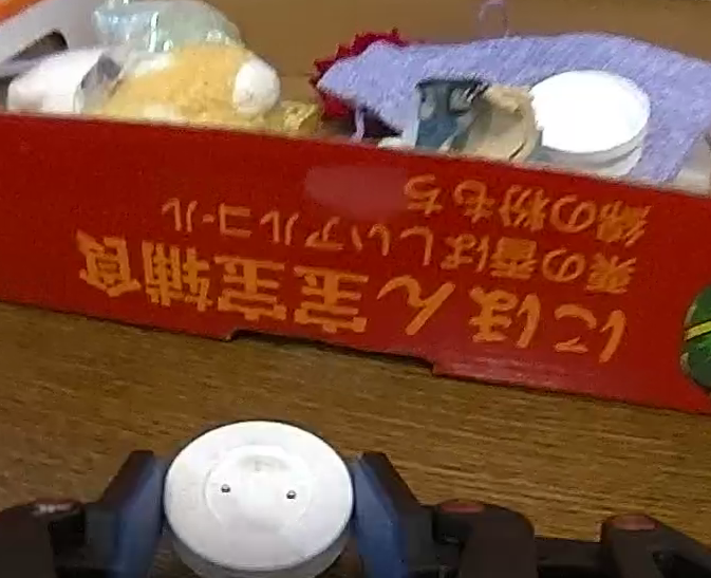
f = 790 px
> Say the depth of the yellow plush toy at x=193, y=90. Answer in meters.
0.25
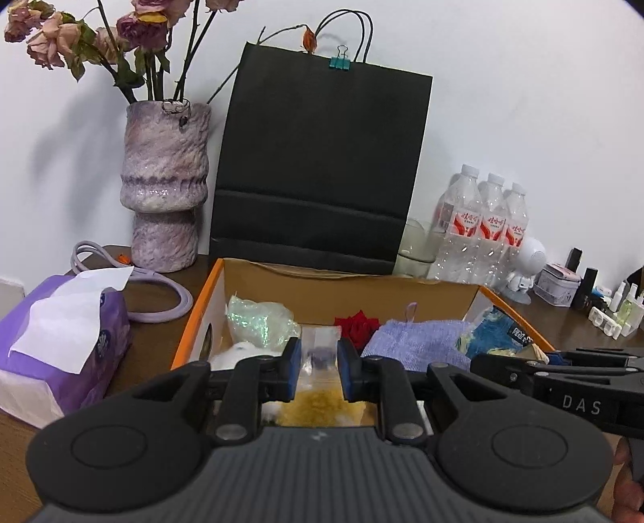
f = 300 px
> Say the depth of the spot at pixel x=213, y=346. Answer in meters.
0.25
